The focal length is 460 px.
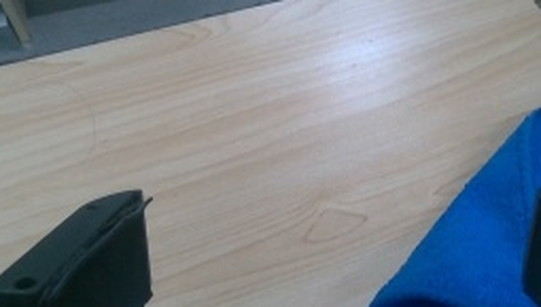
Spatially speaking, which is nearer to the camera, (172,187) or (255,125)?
(172,187)

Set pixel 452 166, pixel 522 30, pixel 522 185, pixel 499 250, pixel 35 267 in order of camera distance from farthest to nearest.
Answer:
pixel 522 30
pixel 452 166
pixel 522 185
pixel 499 250
pixel 35 267

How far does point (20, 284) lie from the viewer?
0.064 m

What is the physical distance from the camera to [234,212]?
8.37 inches

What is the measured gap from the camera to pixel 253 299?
0.183 meters

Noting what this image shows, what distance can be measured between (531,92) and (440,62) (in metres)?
0.056

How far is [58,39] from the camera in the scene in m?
1.323

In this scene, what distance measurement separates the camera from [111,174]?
0.229 metres

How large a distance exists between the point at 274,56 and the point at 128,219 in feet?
0.730

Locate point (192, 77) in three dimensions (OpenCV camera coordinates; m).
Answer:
(-0.046, -0.045, 0.279)

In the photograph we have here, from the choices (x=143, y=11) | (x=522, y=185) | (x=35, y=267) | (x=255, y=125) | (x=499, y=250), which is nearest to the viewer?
(x=35, y=267)

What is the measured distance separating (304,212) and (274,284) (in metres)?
0.039

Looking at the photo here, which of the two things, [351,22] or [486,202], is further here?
[351,22]

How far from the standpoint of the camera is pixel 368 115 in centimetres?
25.6

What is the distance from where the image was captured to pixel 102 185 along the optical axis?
0.225 meters

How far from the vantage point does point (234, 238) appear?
7.99 inches

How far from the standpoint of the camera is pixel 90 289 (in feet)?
0.232

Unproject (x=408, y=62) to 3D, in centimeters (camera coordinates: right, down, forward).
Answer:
(8.6, -5.6, 28.8)

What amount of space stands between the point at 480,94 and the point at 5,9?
1302 millimetres

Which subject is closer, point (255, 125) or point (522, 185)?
point (522, 185)

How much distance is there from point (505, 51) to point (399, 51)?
69 mm

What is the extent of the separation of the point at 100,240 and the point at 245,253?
127mm

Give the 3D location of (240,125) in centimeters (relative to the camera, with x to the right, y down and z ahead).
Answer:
(-1.6, -1.4, 25.1)
